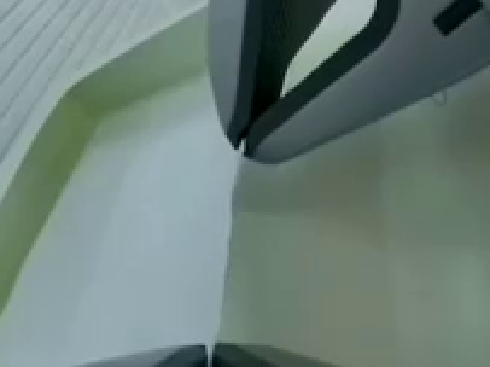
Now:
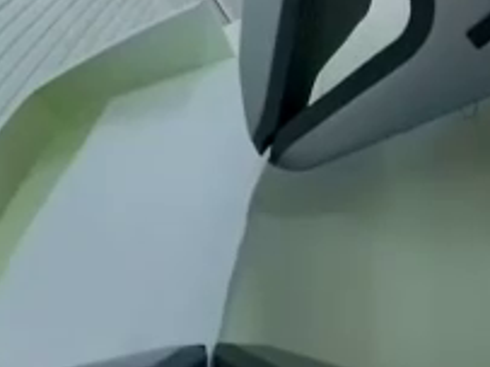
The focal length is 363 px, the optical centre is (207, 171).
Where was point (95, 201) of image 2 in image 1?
[153, 217]
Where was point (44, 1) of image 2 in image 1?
[56, 1]
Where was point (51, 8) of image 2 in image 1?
[64, 8]
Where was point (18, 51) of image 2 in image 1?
[33, 56]
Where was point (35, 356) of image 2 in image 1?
out of view
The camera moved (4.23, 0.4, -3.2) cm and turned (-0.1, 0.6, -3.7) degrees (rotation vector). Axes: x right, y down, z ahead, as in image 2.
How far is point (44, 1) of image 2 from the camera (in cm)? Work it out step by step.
Same point in image 1: (56, 1)
Lens distortion: too large to triangulate
Depth ≈ 47.3 cm
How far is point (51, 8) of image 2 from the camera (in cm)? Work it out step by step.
Same point in image 1: (64, 8)
Lens distortion: too large to triangulate
Depth ≈ 48.2 cm
